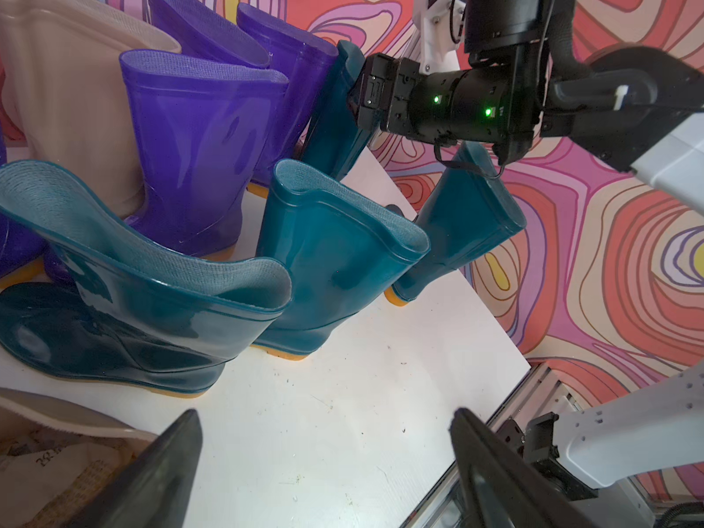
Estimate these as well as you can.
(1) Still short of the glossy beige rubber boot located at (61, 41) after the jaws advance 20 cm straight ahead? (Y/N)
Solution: Y
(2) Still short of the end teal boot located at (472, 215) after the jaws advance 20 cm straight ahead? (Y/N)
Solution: Y
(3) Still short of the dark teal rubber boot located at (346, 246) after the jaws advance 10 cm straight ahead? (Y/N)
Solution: Y
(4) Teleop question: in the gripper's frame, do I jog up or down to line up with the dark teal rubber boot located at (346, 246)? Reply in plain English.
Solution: To aim directly at the dark teal rubber boot located at (346, 246), the end effector must shift, in its own frame, down.
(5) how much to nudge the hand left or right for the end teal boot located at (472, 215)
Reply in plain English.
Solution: To line the gripper up with the end teal boot located at (472, 215), it needs to move 210 mm to the right.
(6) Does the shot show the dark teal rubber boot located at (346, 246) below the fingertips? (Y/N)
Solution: N.
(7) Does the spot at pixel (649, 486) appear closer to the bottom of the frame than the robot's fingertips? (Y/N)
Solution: Y.
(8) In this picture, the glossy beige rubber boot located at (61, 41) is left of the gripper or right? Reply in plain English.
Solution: The glossy beige rubber boot located at (61, 41) is positioned to the gripper's left.
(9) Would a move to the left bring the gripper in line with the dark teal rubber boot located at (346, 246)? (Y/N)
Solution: N
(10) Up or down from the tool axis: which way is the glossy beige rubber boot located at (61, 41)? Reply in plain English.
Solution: To aim directly at the glossy beige rubber boot located at (61, 41), the end effector must shift, in its own frame, up.
